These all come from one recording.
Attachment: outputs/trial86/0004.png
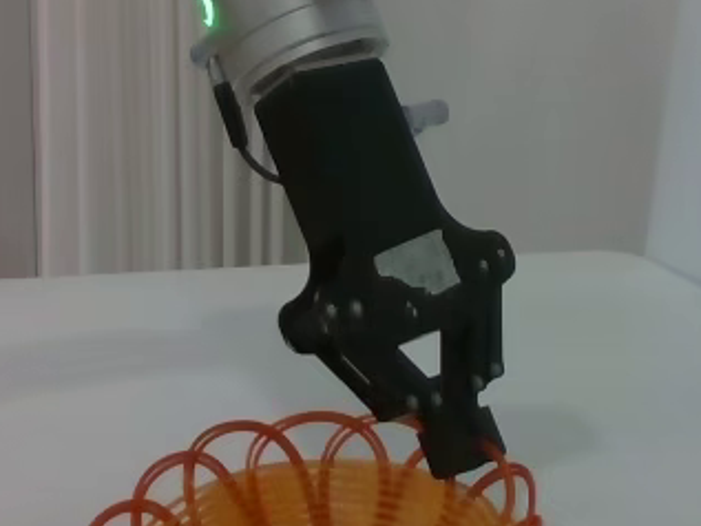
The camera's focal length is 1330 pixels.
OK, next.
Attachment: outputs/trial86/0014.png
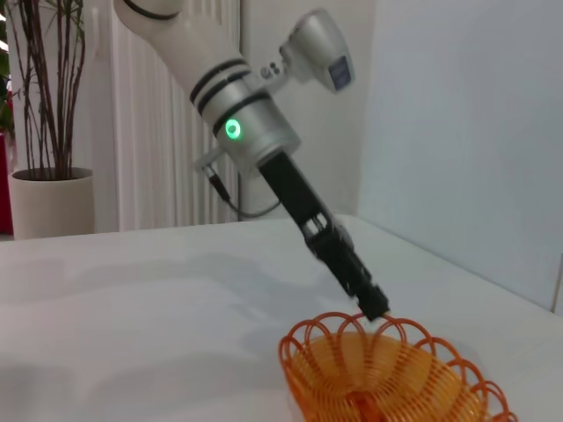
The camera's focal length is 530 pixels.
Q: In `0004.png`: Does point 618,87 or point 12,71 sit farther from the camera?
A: Point 12,71
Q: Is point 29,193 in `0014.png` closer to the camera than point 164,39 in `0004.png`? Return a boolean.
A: False
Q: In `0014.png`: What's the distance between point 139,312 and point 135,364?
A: 3.8 inches
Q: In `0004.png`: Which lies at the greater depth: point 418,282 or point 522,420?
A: Point 522,420
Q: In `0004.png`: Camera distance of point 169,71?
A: 67.3 inches
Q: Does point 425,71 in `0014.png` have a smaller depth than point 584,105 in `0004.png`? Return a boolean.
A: True
